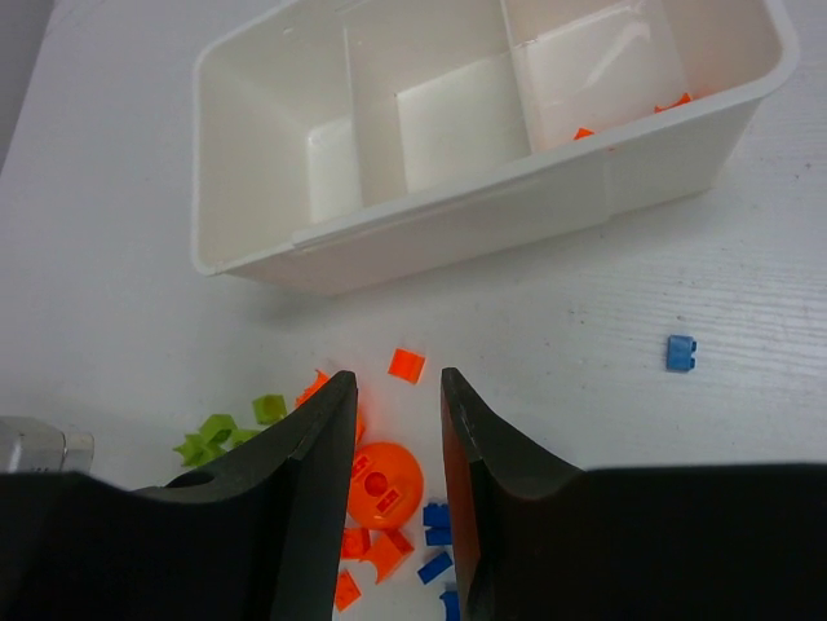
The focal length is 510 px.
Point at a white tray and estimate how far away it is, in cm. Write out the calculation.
Pixel: (452, 220)
Edges: (194, 146), (733, 146)
Apparent size = 733 - 194 = 539 px
True size ~ 26.2 cm
Distance = focal length * true size / apparent size = 510 * 26.2 / 539 = 24.8 cm
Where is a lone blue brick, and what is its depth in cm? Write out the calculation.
Pixel: (681, 353)
Edges: (681, 335), (681, 371)
Apparent size = 371 - 335 = 36 px
True size ~ 1.7 cm
Distance = focal length * true size / apparent size = 510 * 1.7 / 36 = 24.1 cm
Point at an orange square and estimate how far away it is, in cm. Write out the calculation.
Pixel: (407, 366)
Edges: (392, 361), (421, 371)
Apparent size = sqrt((421 - 392)**2 + (371 - 361)**2) = 31 px
True size ~ 1.8 cm
Distance = focal length * true size / apparent size = 510 * 1.8 / 31 = 29.6 cm
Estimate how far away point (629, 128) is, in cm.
17.9
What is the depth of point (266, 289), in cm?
35.9
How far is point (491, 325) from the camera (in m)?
0.285
